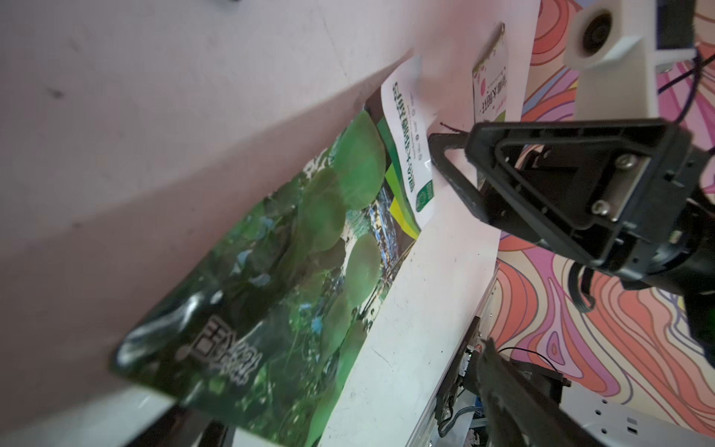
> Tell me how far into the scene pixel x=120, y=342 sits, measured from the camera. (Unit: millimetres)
66mm
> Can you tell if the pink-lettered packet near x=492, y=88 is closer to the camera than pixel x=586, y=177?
no
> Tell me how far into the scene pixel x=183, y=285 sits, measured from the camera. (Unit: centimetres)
7.5cm
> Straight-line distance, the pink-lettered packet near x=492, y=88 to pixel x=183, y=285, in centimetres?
32.5cm
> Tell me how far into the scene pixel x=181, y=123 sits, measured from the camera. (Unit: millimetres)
66mm
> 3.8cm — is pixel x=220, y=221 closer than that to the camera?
no
